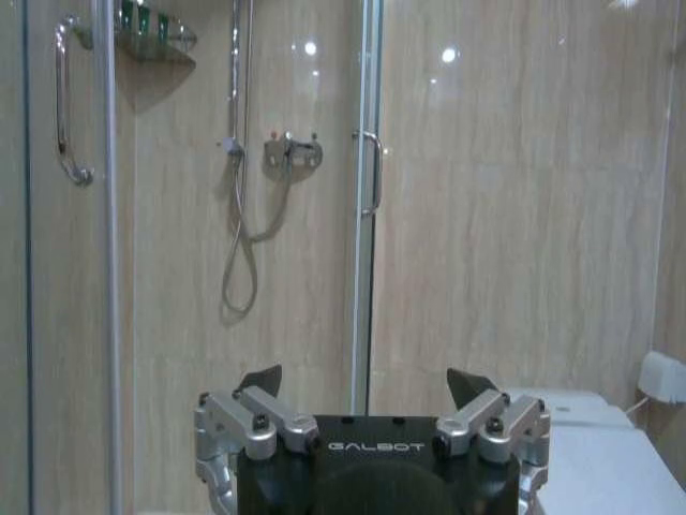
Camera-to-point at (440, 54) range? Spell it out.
four feet
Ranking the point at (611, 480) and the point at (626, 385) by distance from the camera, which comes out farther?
the point at (626, 385)
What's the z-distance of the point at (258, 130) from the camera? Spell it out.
four feet
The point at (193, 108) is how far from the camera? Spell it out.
four feet
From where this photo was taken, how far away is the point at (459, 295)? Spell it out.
four feet
